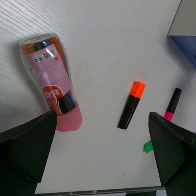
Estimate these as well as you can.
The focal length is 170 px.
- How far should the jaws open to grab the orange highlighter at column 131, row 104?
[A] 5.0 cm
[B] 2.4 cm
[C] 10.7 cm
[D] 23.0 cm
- B
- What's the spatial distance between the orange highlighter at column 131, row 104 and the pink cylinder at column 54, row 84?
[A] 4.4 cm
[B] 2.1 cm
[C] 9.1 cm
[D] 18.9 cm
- D
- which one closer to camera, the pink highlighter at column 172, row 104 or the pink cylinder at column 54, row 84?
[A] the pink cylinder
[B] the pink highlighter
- A
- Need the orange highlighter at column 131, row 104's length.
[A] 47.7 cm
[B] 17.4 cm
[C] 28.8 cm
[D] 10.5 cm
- D
